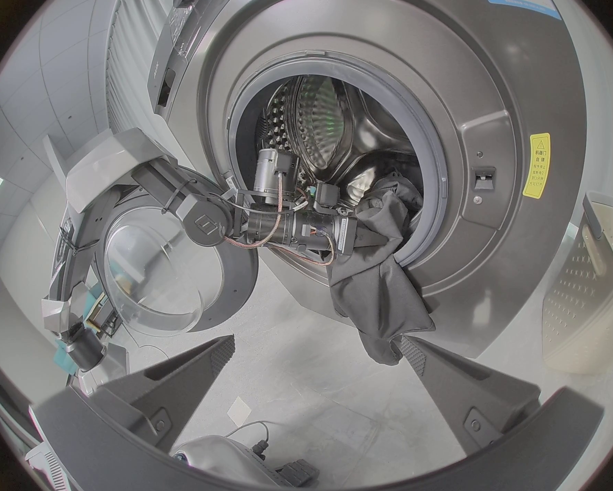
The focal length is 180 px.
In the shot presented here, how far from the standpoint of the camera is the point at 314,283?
0.446 metres

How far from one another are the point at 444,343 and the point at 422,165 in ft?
1.323

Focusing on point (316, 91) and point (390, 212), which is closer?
point (390, 212)

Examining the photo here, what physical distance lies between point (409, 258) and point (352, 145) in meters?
0.341

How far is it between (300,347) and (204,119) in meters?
0.668

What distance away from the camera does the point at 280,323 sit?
27.08 inches

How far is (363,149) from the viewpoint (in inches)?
16.14

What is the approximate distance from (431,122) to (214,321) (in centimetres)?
59.2

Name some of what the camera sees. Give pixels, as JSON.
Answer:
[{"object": "small white square", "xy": [239, 411]}, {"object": "wall", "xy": [28, 248]}]

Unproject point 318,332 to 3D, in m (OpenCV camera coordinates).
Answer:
(0.042, 0.303, 0.587)

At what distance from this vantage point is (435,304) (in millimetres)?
244

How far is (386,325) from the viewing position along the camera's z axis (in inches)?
11.37

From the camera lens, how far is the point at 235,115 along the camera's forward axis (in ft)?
0.659

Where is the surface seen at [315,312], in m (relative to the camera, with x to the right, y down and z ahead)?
(0.032, 0.255, 0.657)

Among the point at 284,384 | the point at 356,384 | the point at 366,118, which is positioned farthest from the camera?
the point at 284,384

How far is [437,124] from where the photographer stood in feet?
0.343

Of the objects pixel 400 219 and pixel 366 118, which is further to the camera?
pixel 366 118

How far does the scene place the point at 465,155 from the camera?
0.106 metres
